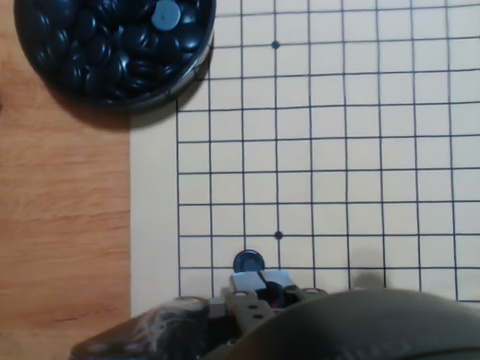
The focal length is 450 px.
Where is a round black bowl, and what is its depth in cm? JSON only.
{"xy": [116, 51], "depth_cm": 30.1}
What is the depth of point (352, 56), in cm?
31.9
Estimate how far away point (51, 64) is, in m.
0.294
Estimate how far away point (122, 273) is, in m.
0.329
